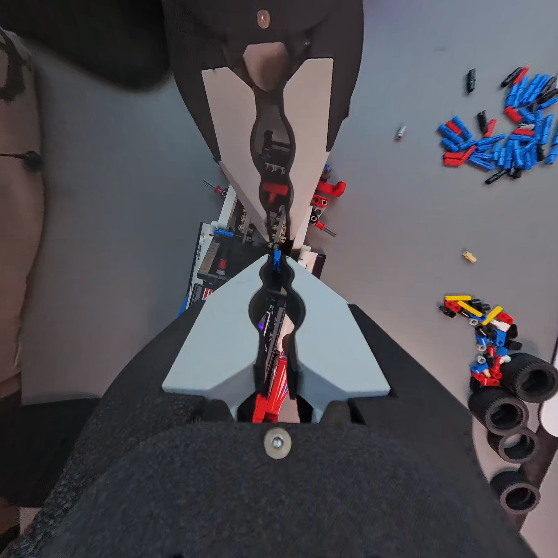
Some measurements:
Camera-to-spot at x=346, y=392 range, in centimetres?
Approximately 6.3 centimeters.

Guess how far the spot at x=405, y=3 is from the lens. Give it in centimetres.
It's roughly 19.9 centimeters from the lens.

Let me know the depth of the spot at x=77, y=346. Give it in centimetres.
The spot at x=77, y=346 sits about 26.4 centimeters away.

So how far away from us is the spot at x=249, y=259 in this picture, in centimetres?
Roughly 18.8 centimeters.

Who's farther from the camera here, the spot at x=269, y=457 or the spot at x=532, y=102?
The spot at x=532, y=102 is further away.

the spot at x=511, y=20 further than 9 centimeters from cam
(Y/N)
Y

